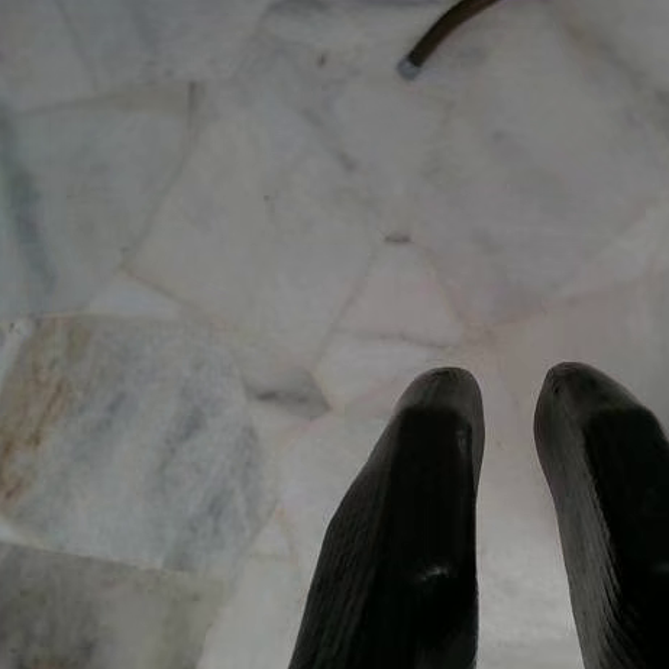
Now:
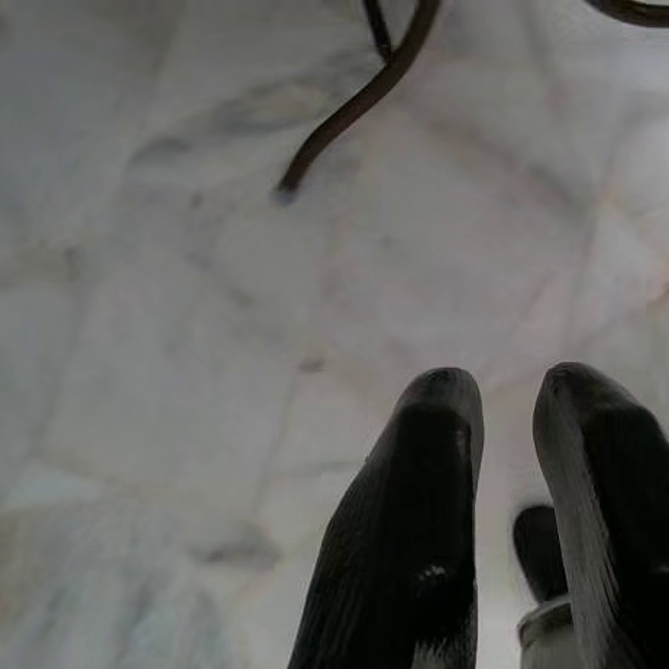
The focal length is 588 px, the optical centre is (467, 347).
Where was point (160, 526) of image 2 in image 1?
[223, 357]
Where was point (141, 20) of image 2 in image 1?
out of view
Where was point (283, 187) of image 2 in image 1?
[407, 62]
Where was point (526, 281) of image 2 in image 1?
[627, 200]
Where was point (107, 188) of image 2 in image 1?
[238, 33]
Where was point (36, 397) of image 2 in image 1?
[133, 217]
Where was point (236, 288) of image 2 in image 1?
[341, 153]
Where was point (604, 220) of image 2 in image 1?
out of view
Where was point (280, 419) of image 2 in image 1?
[357, 282]
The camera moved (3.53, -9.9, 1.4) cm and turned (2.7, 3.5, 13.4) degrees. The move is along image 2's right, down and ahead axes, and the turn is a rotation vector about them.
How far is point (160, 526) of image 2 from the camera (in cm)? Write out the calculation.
In image 1: (223, 357)
Lens distortion: small
With the camera's turn undone = (223, 357) rotated by (-2.7, -3.5, -13.4) degrees = (192, 448)
Disparity in y = 448 - 526 = -78 px
Pixels from centre = 448 - 347 = 101 px
Depth = (focal length * move down - pixels from centre * move ahead) / disparity = (588 * (-9.9) - 101 * 1.4) / (-78) = (-5821.2 - 141.4) / (-78) = -5962.6 / (-78) = 76.4 cm
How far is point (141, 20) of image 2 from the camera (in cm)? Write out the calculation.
In image 1: out of view, so can't triangulate
Depth by eye ~ 87.0 cm
